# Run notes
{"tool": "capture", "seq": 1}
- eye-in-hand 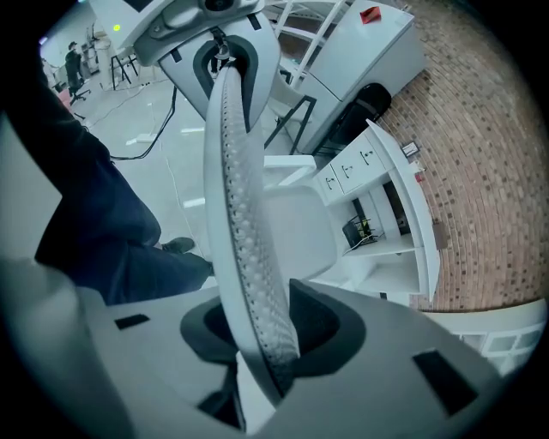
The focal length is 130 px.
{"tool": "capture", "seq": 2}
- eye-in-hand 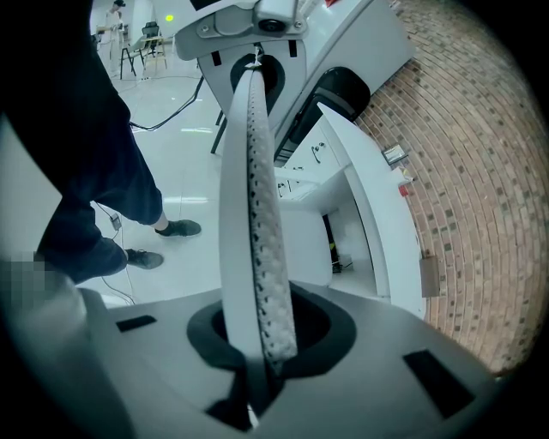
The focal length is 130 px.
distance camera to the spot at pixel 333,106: 65.6 centimetres
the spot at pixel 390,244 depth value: 30.9 centimetres
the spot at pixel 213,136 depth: 102.2 centimetres
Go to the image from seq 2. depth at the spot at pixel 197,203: 79.5 centimetres
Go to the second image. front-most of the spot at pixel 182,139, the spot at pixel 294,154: the spot at pixel 294,154
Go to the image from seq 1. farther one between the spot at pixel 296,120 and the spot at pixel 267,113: the spot at pixel 267,113
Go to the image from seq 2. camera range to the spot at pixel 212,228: 78.8 centimetres
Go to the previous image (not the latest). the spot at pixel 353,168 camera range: 82.1 centimetres
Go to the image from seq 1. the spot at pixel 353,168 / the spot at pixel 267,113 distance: 123.3 centimetres
